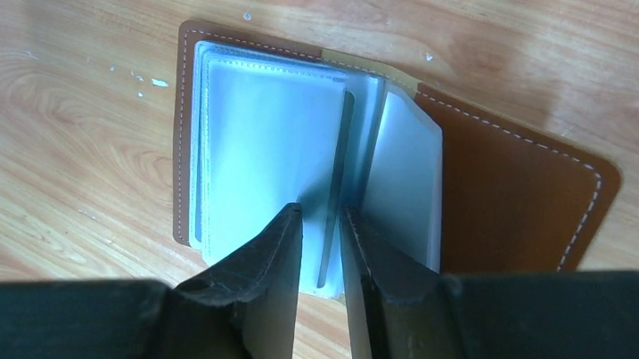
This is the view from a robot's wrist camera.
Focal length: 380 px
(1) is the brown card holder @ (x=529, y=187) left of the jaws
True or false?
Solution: False
